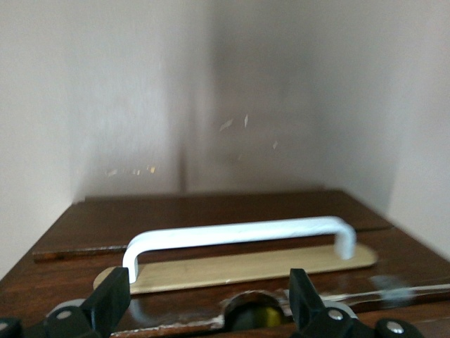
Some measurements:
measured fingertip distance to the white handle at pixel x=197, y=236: 1.1 inches
